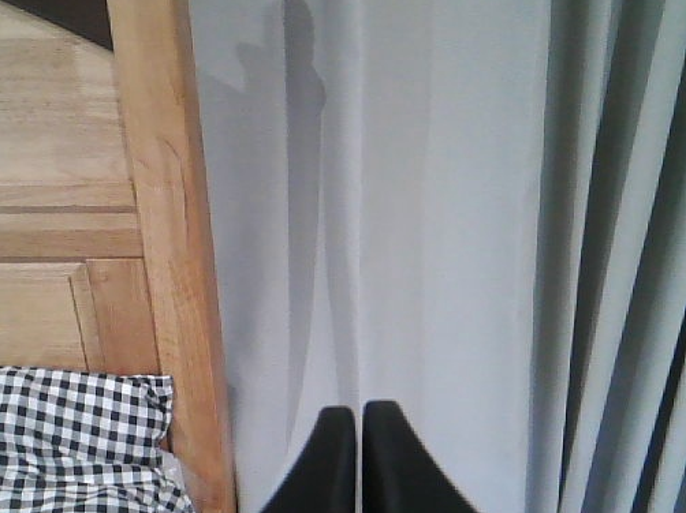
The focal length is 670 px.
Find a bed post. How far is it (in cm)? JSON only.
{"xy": [146, 11], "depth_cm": 63.1}
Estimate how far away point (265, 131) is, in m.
0.818
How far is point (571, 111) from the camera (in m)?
0.862
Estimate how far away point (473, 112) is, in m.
0.788
